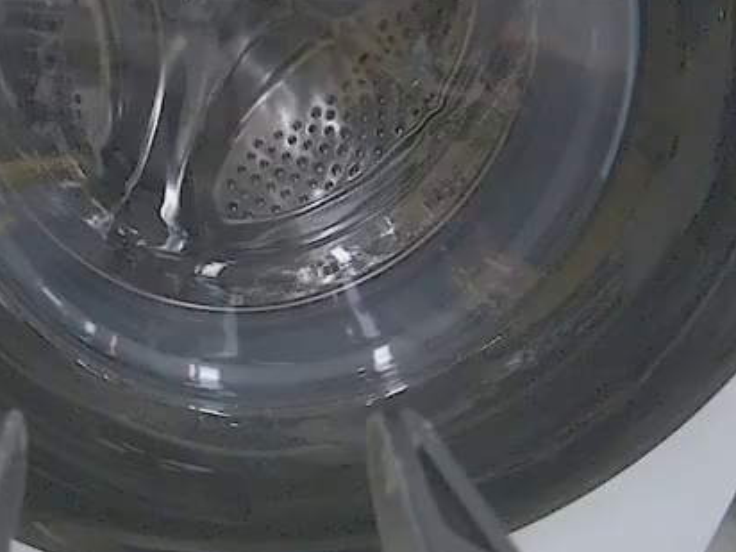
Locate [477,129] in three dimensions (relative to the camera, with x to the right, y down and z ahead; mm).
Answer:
(53, -73, 471)

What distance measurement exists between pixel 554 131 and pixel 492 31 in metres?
0.058

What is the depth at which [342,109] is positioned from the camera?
0.455m

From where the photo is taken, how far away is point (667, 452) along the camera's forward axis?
532 millimetres

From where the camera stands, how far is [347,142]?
46.3 centimetres

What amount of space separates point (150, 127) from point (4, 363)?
0.137m

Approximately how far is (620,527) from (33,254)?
389mm

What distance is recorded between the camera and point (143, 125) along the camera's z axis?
1.408 feet

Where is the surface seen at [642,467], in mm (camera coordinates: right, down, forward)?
(159, 114, 534)

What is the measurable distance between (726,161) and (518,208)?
0.100 metres

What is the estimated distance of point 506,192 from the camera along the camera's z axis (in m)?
0.479

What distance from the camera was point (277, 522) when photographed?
455mm

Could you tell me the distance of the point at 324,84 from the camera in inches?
17.66

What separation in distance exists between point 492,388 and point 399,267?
8.2 cm

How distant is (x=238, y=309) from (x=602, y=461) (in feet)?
0.680

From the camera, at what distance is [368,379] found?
1.573ft

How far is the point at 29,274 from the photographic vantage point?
0.425 meters

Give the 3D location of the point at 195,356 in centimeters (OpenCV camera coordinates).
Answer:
(-9.6, 4.4, 47.4)
